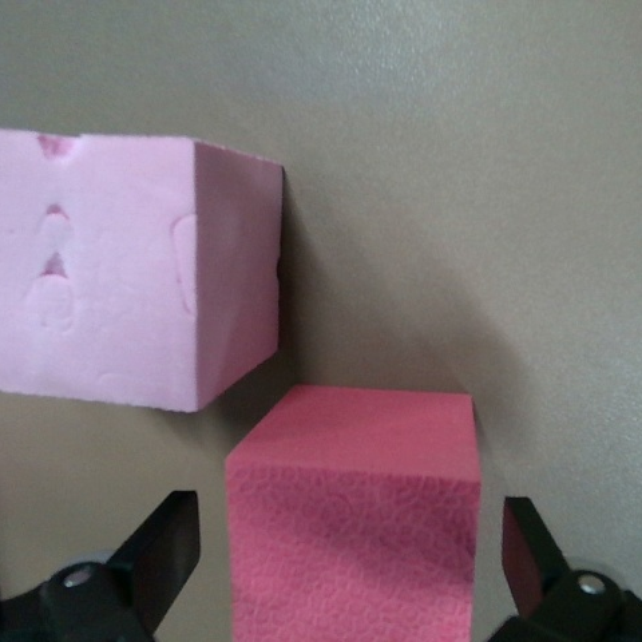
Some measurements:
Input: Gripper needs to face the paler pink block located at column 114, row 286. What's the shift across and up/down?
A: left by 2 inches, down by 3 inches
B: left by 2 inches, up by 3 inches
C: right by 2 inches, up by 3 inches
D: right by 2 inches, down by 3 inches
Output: B
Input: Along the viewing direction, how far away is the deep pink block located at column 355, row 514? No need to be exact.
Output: 5 inches.
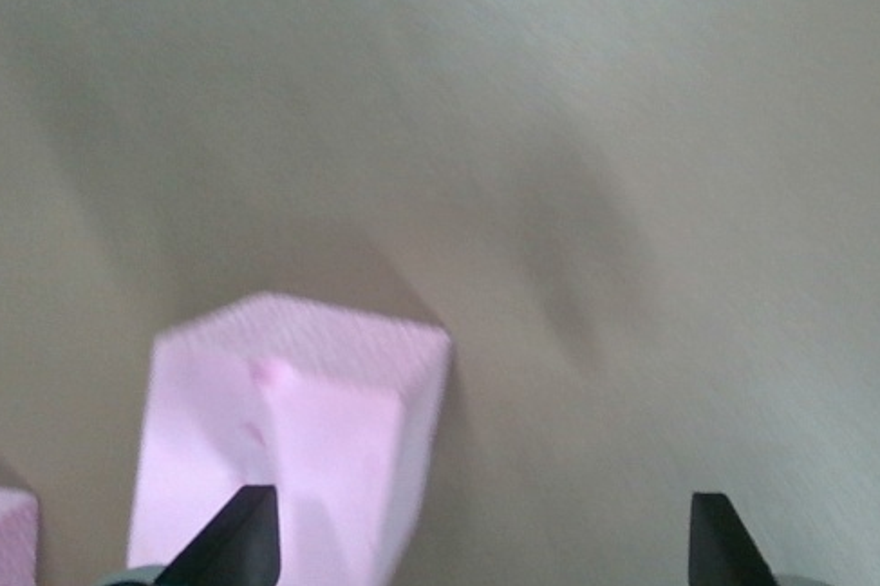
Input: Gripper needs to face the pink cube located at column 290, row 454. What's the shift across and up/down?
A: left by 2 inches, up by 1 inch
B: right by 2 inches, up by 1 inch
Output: A
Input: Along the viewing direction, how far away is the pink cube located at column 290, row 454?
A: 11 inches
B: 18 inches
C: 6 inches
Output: C
